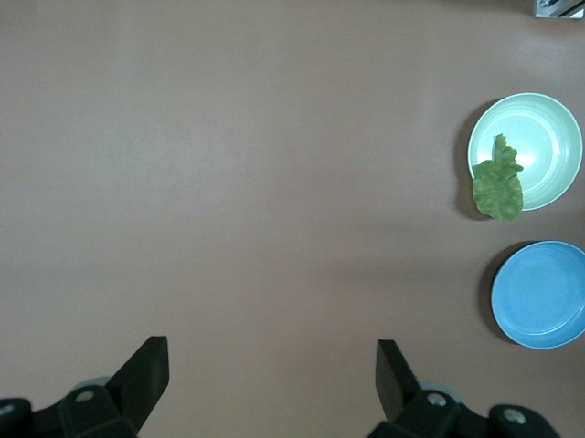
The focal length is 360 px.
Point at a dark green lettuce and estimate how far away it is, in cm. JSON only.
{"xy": [498, 187], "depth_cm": 60.4}
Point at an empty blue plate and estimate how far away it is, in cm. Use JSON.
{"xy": [541, 294], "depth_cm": 64.3}
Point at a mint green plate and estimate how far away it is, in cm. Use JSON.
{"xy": [544, 137], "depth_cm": 61.6}
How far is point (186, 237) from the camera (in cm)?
62.2
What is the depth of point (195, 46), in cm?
59.0
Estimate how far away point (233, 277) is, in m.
0.631
